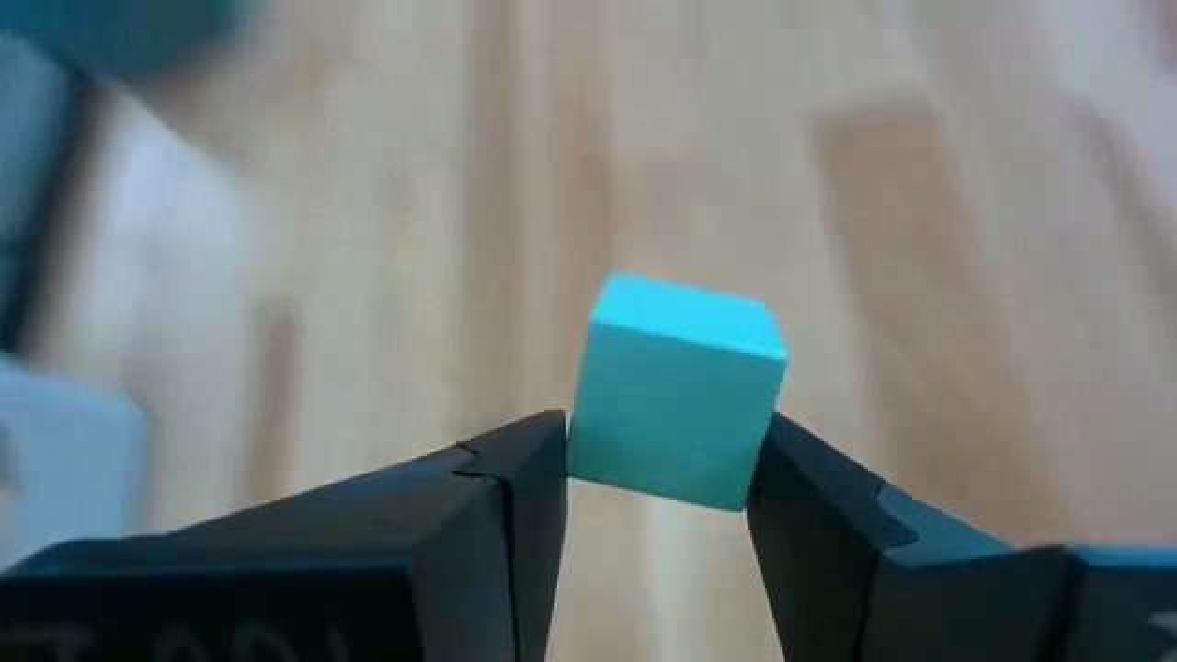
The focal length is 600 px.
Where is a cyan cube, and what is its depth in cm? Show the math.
Location: (685, 359)
Edge pixels: (581, 370), (773, 411)
Span in the image = √((773 - 581)² + (411 - 370)²) = 196 px
Actual span ≈ 3.0 cm
Depth = focal length × actual span / span in the image = 600 × 3.0 / 196 = 9.2 cm
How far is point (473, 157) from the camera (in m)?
0.318
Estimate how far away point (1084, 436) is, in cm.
19.1
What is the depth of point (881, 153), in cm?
24.4
